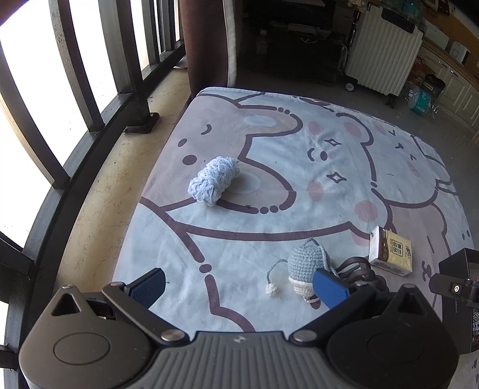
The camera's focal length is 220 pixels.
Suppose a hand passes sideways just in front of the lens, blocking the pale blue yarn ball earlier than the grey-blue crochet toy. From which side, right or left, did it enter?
left
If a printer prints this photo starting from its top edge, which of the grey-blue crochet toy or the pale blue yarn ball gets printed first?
the pale blue yarn ball
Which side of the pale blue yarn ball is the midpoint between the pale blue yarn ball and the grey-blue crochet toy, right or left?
right
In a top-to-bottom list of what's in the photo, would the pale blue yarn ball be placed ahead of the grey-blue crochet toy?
yes
